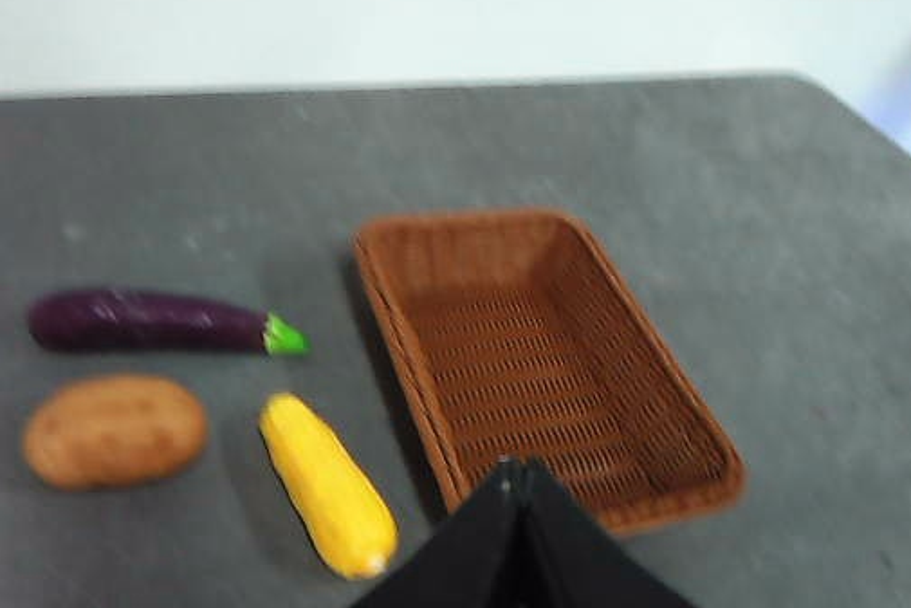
The distance from the yellow corn cob located at (x=350, y=525) to the purple eggplant located at (x=98, y=320) is 219 mm.
The purple eggplant is roughly 35 mm across.
The distance between the lens and the purple eggplant is 520 mm.
Comparing the brown wicker basket with the yellow corn cob, the nearer to the camera is the yellow corn cob.
